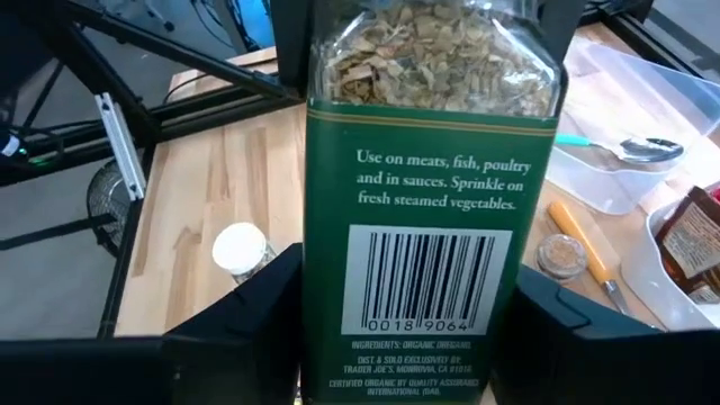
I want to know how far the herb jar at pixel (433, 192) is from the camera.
6.2 cm

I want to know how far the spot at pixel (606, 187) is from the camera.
38.4 cm

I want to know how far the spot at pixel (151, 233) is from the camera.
48.3 cm

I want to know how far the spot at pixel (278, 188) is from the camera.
48.5 cm

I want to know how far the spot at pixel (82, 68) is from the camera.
47.1 cm

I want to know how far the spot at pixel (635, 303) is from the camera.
32.8 cm

